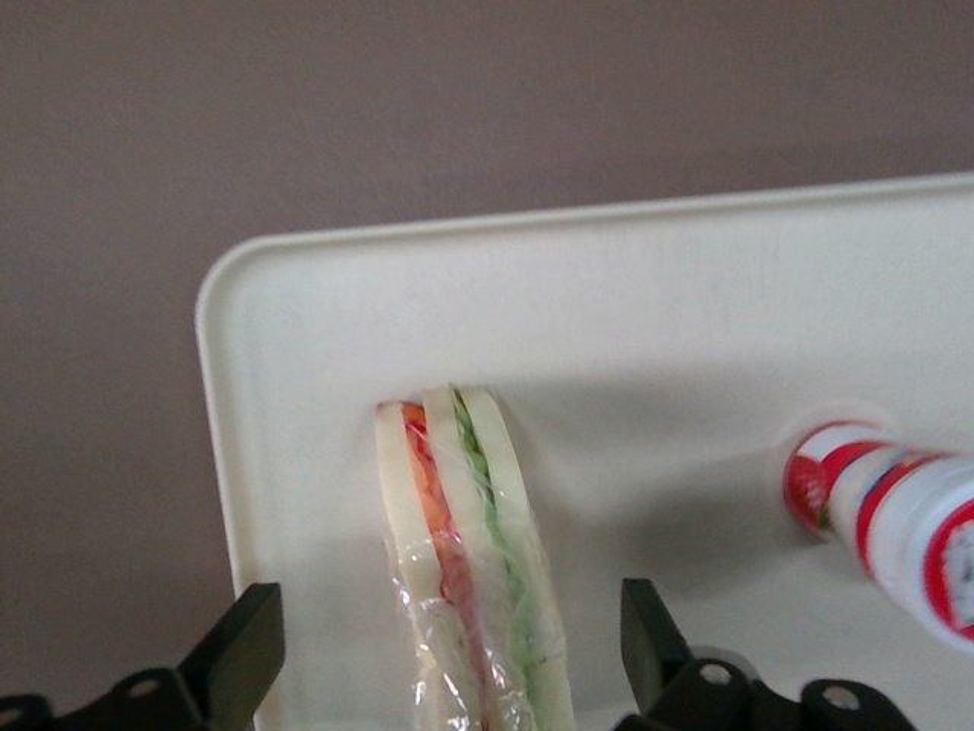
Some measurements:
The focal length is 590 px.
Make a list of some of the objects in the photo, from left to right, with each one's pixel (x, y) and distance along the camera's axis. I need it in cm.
- wrapped sandwich: [474, 577]; 19.1 cm
- white tray: [650, 366]; 23.8 cm
- red and white bottle: [906, 512]; 16.7 cm

